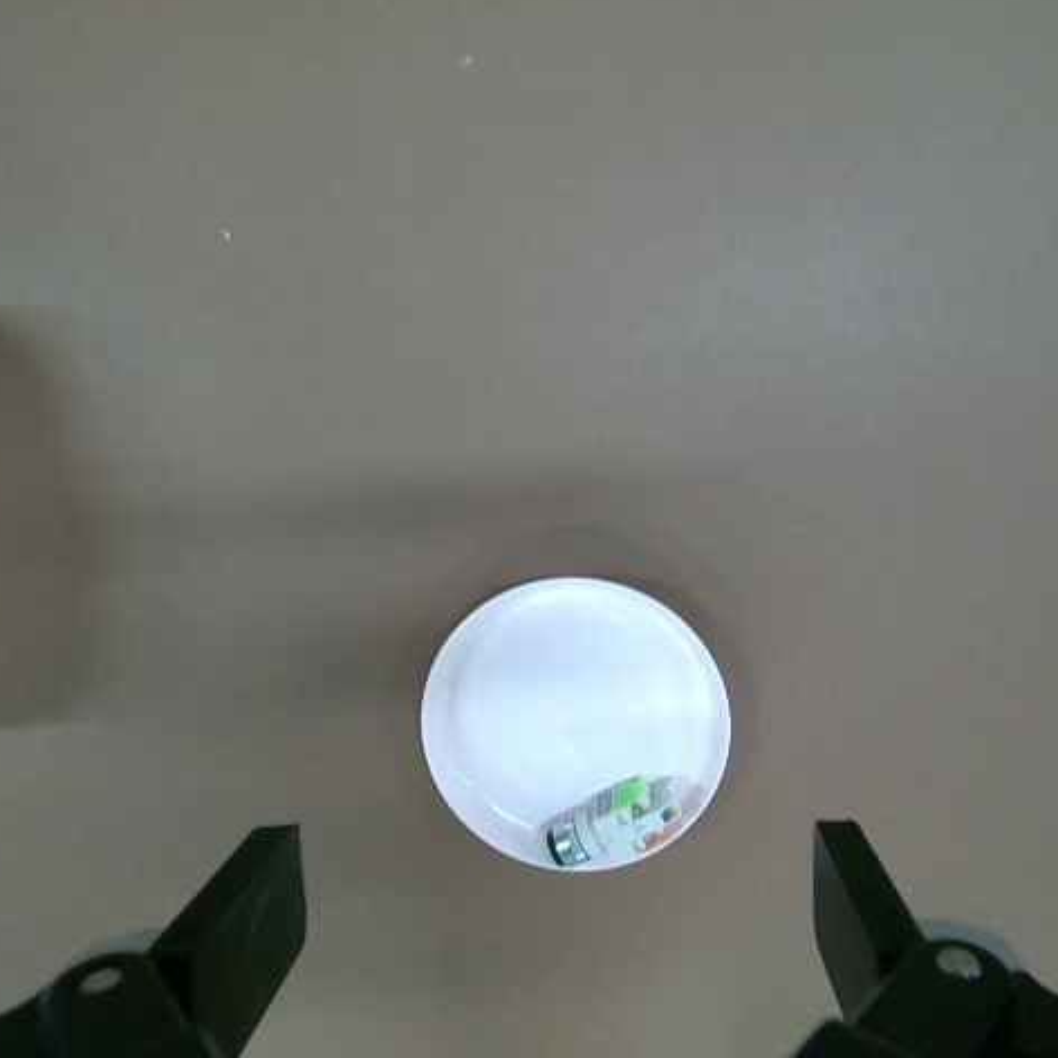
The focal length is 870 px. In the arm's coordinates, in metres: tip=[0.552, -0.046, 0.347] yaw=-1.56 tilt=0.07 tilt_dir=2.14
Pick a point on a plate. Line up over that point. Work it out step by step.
Plate: pixel (572, 689)
Where the gripper would land: (625, 533)
Error right in the picture: about -0.033 m
Error up in the picture: about -0.095 m
Picture right, in the arm's axes = (cos(yaw), sin(yaw)) = (cos(-1.56), sin(-1.56)) = (0.011, -1.000)
Picture up, in the arm's axes = (-sin(yaw), cos(yaw)) = (1.000, 0.011)
Move = error right * picture right + error up * picture up = -0.033 * (0.011, -1.000) + (-0.095) * (1.000, 0.011) = (-0.095, 0.032) m
Target = tip + move = (0.552, -0.046) + (-0.095, 0.032) = (0.457, -0.014) m
Length of the move = sqrt((-0.095)^2 + 0.032^2) = 0.100 m
Lined up before moving (within 0.02 m)? 0.100 >= 0.02, so no
